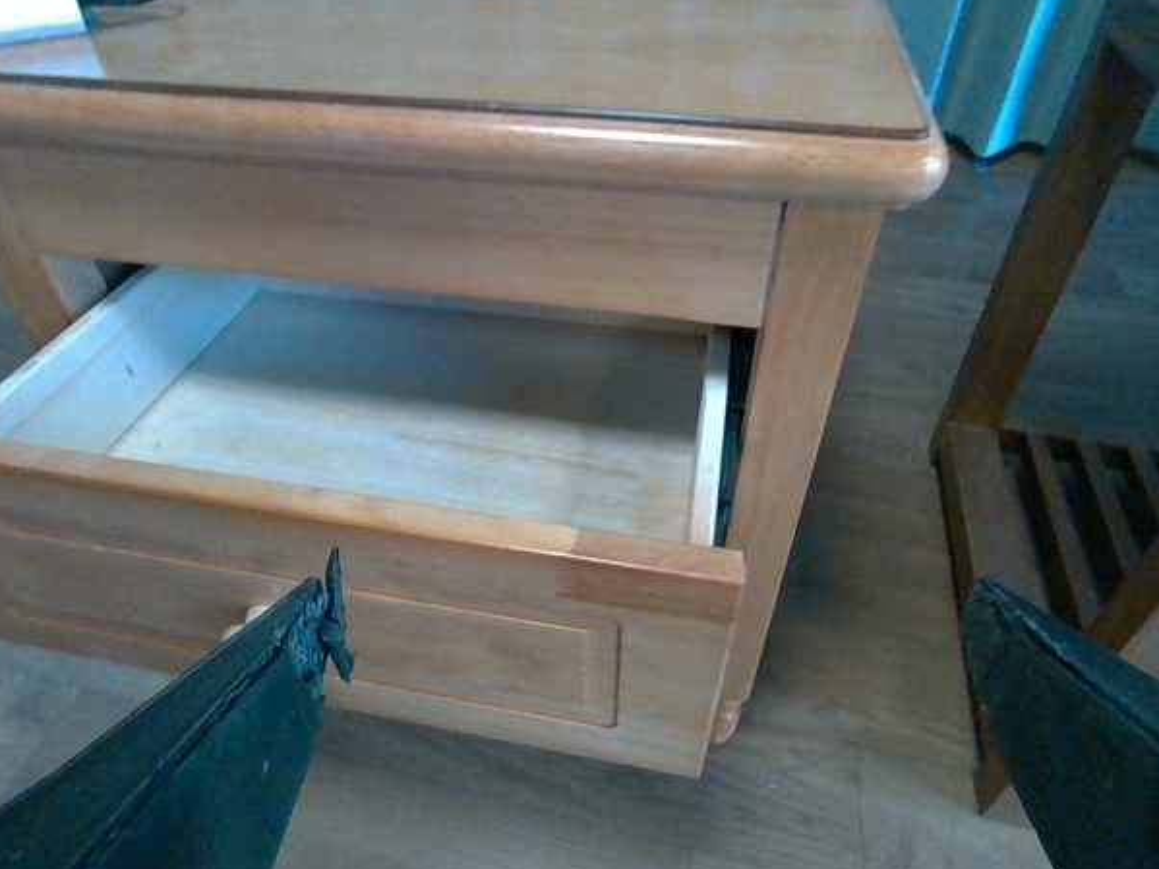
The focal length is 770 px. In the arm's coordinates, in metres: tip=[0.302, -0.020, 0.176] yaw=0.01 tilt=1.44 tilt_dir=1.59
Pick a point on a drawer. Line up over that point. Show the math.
Drawer: at (438, 419)
Where the gripper would land: below the image
Gap right in the image ≈ -0.095 m
Gap up in the image ≈ 0.302 m
Image right, in the arm's axes = (cos(yaw), sin(yaw)) = (cos(0.01), sin(0.01)) = (1.000, 0.010)
Image up, in the arm's axes = (-sin(yaw), cos(yaw)) = (-0.010, 1.000)
Move = gap right × image right + gap up × image up = -0.095 × (1.000, 0.010) + 0.302 × (-0.010, 1.000) = (-0.098, 0.301) m
New position = tip + move = (0.302, -0.020) + (-0.098, 0.301) = (0.204, 0.281) m
Length of the move = √((-0.098)² + 0.301²) = 0.317 m
Lined up before the move (within 0.02 m)? 0.317 ≥ 0.02, so no
